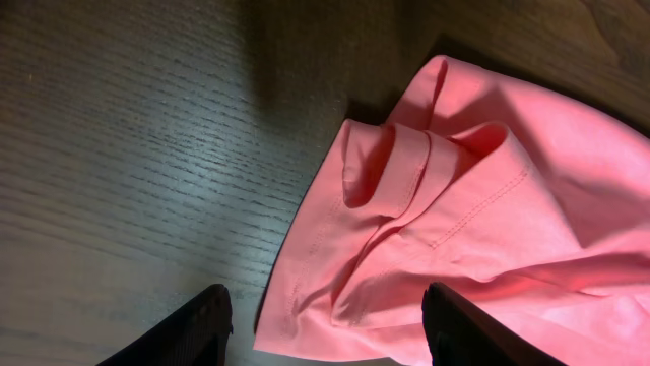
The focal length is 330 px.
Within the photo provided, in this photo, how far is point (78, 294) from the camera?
181 millimetres

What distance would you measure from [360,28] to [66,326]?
22.9cm

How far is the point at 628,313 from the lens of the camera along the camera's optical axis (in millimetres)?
206

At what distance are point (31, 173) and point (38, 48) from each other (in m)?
0.06

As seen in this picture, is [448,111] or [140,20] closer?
[140,20]

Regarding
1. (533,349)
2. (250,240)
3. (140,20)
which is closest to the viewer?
(533,349)

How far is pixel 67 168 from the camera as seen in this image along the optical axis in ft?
0.49

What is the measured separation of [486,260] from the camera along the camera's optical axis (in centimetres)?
16.9

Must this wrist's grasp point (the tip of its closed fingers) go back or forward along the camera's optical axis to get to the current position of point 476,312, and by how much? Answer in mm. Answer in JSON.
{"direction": "back", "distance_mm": 19}

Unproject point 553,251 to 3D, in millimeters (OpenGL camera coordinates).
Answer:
(114, -34, -166)

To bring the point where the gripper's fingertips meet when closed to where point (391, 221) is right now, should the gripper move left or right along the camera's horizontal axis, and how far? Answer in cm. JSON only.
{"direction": "right", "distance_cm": 3.2}

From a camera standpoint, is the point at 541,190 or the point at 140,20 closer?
the point at 140,20

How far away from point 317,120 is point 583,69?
133 millimetres

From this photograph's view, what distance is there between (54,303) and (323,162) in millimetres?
170

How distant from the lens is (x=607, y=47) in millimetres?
156

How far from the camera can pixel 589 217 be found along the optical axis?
177 millimetres

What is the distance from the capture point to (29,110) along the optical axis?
0.14 metres

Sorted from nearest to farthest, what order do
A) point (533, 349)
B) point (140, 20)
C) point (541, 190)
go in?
1. point (533, 349)
2. point (140, 20)
3. point (541, 190)

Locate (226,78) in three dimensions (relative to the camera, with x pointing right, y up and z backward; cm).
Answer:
(-4.3, 4.5, -14.1)

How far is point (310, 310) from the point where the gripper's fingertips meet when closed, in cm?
10.4

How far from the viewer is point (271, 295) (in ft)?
0.64

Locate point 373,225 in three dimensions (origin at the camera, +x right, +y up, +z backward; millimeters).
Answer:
(23, -21, -166)

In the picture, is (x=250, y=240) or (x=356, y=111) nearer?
(x=356, y=111)

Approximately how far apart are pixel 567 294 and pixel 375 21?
0.18m

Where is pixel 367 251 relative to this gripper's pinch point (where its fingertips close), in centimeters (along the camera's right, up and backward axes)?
(2.1, -0.1, -7.5)

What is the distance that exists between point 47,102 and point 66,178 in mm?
35

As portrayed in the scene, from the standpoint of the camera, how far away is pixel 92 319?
0.19 metres
